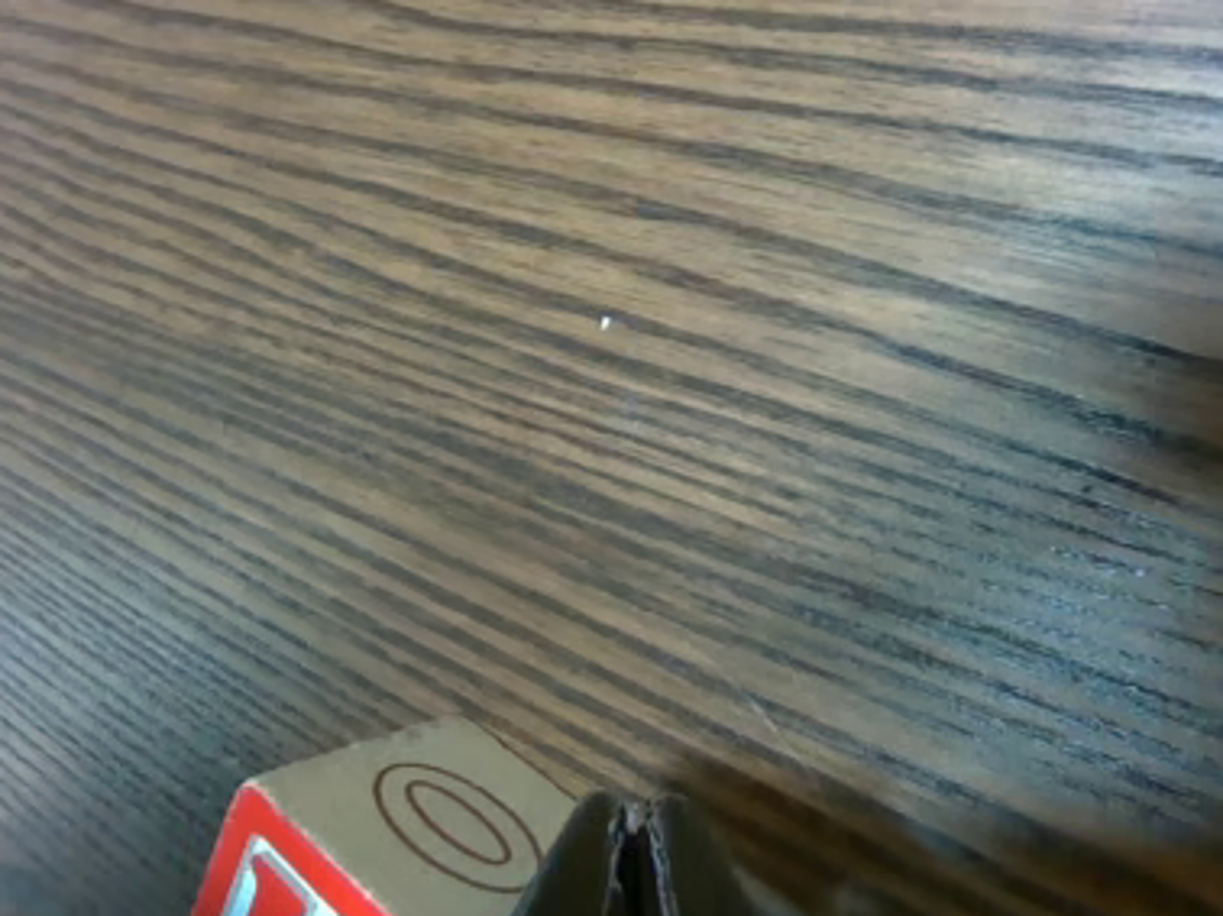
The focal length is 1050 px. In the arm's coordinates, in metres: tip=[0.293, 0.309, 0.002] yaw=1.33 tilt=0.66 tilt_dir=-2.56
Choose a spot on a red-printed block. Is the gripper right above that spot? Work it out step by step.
Red-printed block: at (383, 846)
Going straight down, the gripper lands at: (689, 813)
Gap right in the image ≈ -0.016 m
Gap up in the image ≈ 0.002 m
Image right, in the arm's axes = (cos(yaw), sin(yaw)) = (cos(1.33), sin(1.33)) = (0.238, 0.971)
Image up, in the arm's axes = (-sin(yaw), cos(yaw)) = (-0.971, 0.238)
Move = gap right × image right + gap up × image up = -0.016 × (0.238, 0.971) + 0.002 × (-0.971, 0.238) = (-0.006, -0.015) m
New position = tip + move = (0.293, 0.309) + (-0.006, -0.015) = (0.287, 0.294) m
Distance to move = √((-0.006)² + (-0.015)²) = 0.016 m
Lined up (within 0.02 m)? 0.016 < 0.02, so yes
